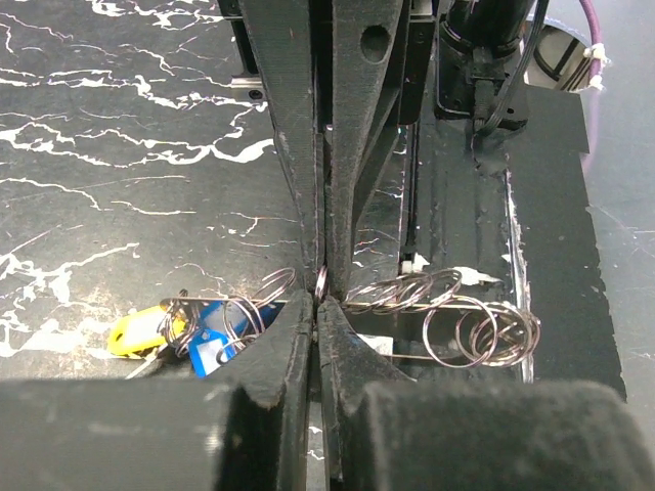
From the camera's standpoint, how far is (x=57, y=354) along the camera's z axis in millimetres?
228

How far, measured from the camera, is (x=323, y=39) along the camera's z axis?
13.3cm

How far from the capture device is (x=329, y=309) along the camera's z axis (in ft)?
0.41

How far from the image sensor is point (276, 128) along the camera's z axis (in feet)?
0.43

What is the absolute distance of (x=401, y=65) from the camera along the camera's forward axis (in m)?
0.14

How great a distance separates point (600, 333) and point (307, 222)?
8.17 inches

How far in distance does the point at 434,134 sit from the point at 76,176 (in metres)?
0.25

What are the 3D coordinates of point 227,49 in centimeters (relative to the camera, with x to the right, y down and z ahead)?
(-8.1, -15.9, 35.7)

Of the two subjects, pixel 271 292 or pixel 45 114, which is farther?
pixel 45 114

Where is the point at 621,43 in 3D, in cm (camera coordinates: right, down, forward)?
(26.4, -18.1, 39.6)

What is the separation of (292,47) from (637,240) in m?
0.27

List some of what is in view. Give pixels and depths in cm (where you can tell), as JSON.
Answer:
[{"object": "keys", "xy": [203, 343], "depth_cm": 22.5}, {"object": "keyring", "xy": [469, 329]}]

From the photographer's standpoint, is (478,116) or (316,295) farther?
(478,116)

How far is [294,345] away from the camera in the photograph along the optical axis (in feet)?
0.32

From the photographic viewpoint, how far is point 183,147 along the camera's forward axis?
0.992 ft

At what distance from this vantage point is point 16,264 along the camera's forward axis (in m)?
0.25

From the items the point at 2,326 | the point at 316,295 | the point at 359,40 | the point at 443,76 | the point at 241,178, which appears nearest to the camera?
the point at 359,40

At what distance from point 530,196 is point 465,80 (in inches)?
4.42
